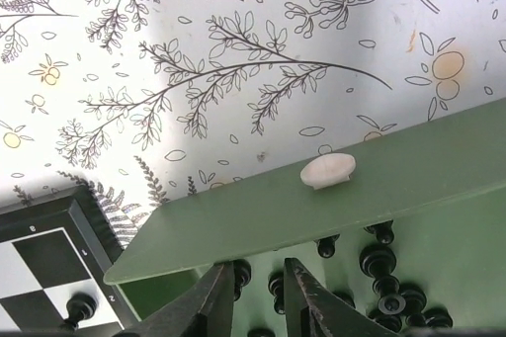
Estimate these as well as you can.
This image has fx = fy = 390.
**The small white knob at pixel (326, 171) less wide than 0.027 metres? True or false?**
true

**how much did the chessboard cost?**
i can't tell the chessboard's price from a photo.

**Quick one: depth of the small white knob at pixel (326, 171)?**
0.146 metres

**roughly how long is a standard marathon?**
about 42 km

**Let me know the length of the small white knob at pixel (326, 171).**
0.022 metres

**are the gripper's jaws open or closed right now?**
slightly open

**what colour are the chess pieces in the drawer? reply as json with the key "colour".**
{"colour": "black"}

